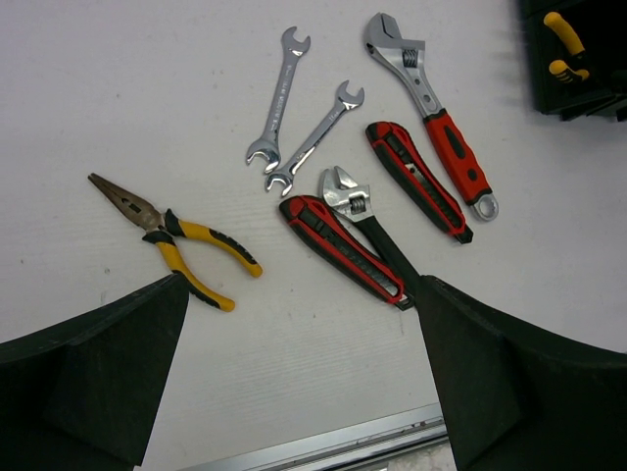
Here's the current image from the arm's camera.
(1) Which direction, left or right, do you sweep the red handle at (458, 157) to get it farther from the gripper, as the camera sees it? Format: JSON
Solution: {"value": "right"}
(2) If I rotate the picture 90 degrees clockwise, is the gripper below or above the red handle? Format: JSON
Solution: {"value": "above"}
